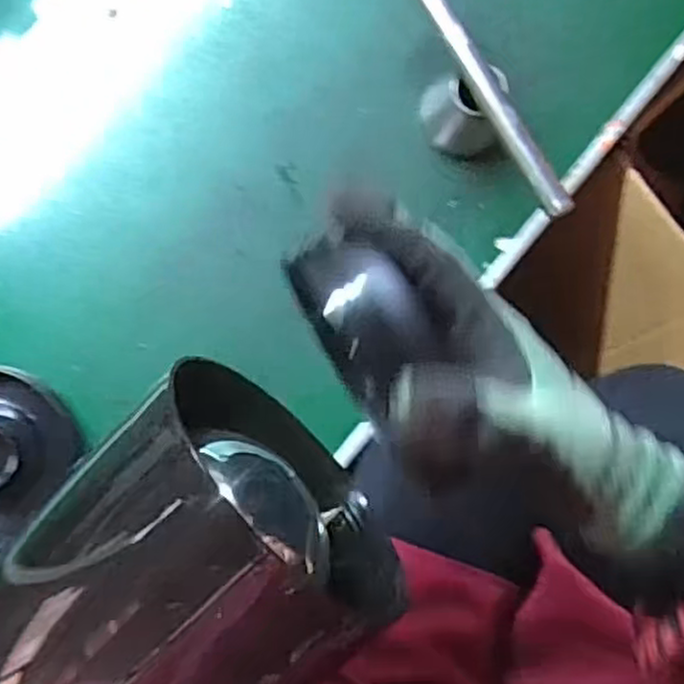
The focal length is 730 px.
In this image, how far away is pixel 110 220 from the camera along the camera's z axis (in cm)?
52.3

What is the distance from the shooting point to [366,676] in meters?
0.47

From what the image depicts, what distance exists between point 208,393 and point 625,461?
0.24 metres

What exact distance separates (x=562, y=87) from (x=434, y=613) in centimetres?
42.2

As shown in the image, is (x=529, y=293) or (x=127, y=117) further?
(x=529, y=293)

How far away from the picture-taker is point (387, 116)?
0.55 metres

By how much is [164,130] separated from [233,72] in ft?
0.22

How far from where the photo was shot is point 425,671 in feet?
1.56

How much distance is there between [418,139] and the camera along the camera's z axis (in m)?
0.55

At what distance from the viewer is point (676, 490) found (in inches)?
11.38

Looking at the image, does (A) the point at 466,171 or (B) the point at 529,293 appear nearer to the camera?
(A) the point at 466,171

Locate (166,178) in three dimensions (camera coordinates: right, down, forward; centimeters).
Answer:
(-12.8, -11.9, 52.7)

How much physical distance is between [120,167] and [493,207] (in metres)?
0.28

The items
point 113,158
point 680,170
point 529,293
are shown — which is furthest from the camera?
point 680,170

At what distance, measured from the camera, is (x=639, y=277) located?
0.62 meters

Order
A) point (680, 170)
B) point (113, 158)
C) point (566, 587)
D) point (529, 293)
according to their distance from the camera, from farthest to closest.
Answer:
point (680, 170) → point (529, 293) → point (113, 158) → point (566, 587)

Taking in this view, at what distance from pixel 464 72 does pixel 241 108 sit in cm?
16.3

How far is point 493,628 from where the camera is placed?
0.48 metres

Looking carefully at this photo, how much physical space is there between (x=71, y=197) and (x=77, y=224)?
2.0cm

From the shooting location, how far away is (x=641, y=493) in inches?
11.34

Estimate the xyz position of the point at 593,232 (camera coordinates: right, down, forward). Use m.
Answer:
(0.213, -0.093, 0.625)

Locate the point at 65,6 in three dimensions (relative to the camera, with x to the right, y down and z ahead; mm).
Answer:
(-233, -283, 607)
